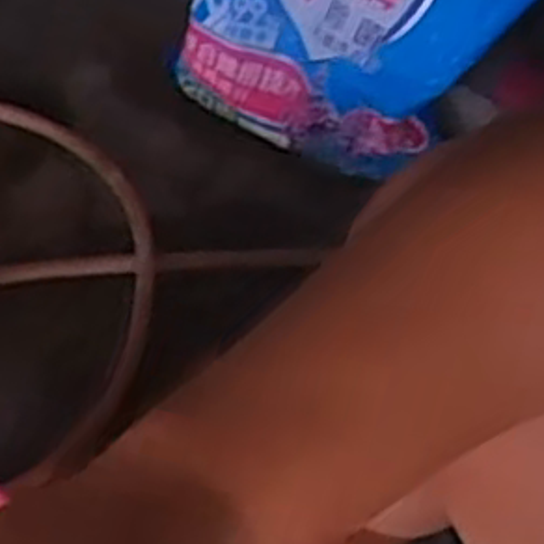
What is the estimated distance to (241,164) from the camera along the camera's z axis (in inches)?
47.72

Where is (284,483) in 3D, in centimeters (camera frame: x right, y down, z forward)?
(0.3, 5.8, 32.1)

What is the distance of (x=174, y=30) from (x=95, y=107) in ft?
0.456

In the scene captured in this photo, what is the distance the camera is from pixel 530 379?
37.2cm

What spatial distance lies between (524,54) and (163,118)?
37.6 centimetres

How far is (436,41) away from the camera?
3.499 feet

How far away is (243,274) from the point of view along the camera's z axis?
3.586ft

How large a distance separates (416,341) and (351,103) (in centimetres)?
79.2

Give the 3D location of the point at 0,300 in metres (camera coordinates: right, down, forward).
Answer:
(-0.245, 0.026, 1.032)

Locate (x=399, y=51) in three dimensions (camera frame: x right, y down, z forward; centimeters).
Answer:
(11.7, -20.4, 108.0)

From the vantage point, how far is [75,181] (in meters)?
1.122

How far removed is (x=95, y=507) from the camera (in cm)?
30.1

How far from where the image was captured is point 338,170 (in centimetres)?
117.7

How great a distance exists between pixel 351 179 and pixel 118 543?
3.000ft

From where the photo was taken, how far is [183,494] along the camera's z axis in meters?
0.312

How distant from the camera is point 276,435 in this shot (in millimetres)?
323

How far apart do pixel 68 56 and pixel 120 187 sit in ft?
0.651

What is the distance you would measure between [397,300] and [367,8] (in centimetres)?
77.4
